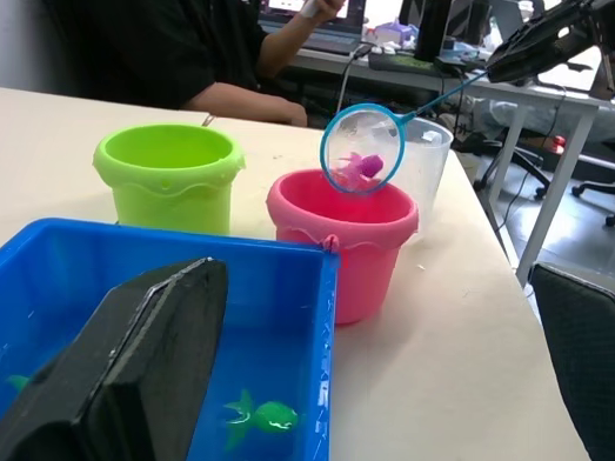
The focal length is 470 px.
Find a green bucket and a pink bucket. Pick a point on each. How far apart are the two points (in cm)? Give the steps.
Green bucket: pixel (169, 173), depth ≈ 32.9 cm
Pink bucket: pixel (370, 226), depth ≈ 31.1 cm
Difference across the image ≈ 14.8 cm
Depth difference = 32.9 - 31.1 = 1.8 cm
Straight-line distance = √(difference across the image² + depth difference²) = √(14.8² + 1.8²) = 14.9 cm
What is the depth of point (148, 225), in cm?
35.2
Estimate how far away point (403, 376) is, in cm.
31.8
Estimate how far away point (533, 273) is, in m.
0.100
